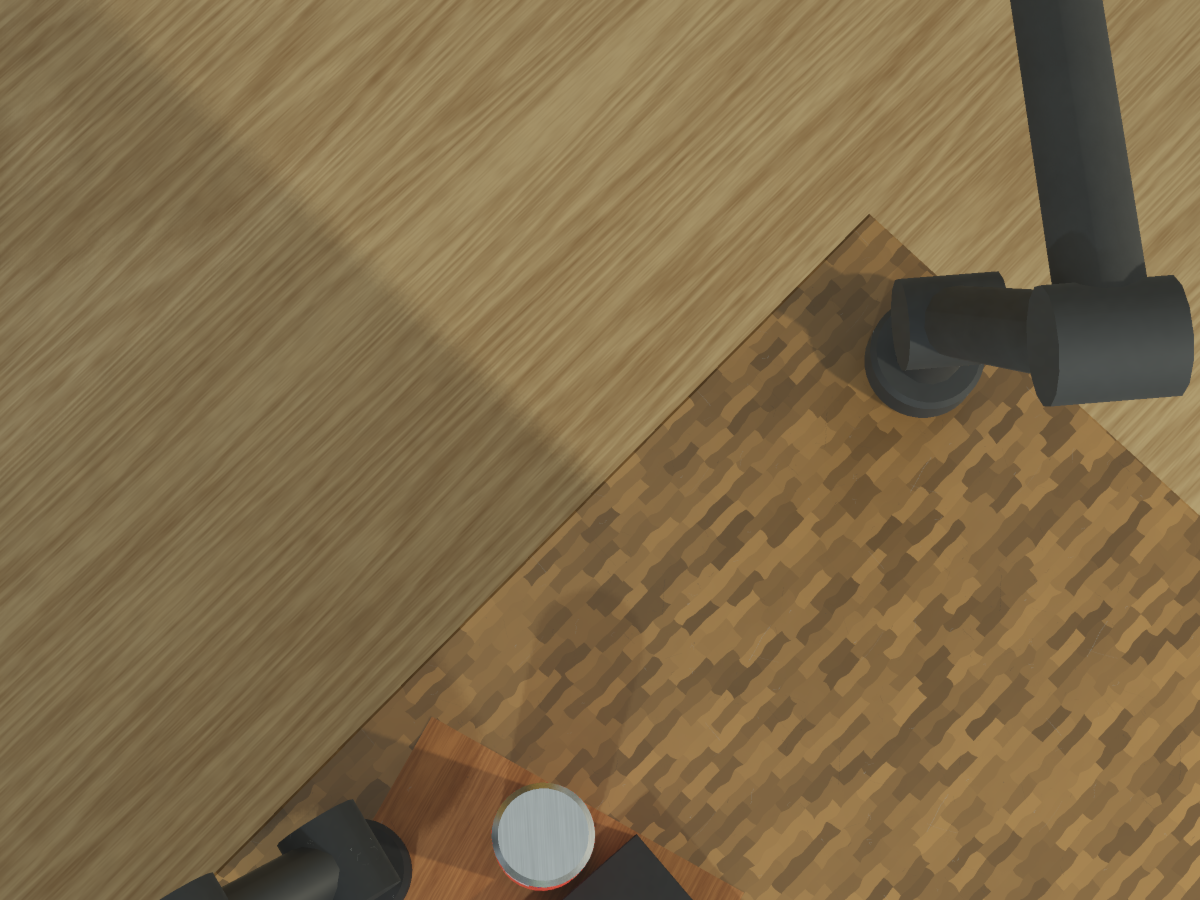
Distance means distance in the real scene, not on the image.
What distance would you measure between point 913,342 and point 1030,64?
32.9 cm

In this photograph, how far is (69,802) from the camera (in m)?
2.313

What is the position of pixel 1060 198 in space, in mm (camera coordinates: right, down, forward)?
(236, -129, 1125)

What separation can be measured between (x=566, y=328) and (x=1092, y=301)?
1.380 metres

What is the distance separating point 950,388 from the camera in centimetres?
155.8

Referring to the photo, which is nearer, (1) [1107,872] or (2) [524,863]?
(2) [524,863]

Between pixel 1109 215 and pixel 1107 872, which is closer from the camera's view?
pixel 1109 215

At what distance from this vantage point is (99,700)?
2.337m

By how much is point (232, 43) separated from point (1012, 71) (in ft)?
2.939

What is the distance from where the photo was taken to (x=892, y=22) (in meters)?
2.536

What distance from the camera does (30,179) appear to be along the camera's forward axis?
2.459 meters

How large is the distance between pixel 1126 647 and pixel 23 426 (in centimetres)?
132.0

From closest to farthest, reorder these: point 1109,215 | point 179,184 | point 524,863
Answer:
point 1109,215
point 524,863
point 179,184

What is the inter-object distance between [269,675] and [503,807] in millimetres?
994

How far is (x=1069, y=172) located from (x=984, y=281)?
0.342 metres

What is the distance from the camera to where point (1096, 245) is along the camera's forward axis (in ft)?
3.638

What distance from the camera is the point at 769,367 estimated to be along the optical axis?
5.226ft

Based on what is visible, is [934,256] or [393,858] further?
[934,256]

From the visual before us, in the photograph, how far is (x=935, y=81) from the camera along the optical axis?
2.522 m

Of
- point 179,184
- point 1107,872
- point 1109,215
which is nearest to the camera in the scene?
point 1109,215

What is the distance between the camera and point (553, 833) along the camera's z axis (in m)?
1.395

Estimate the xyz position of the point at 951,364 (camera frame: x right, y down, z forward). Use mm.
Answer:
(237, -58, 1476)

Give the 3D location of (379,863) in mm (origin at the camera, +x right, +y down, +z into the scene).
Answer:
(-131, 245, 1300)
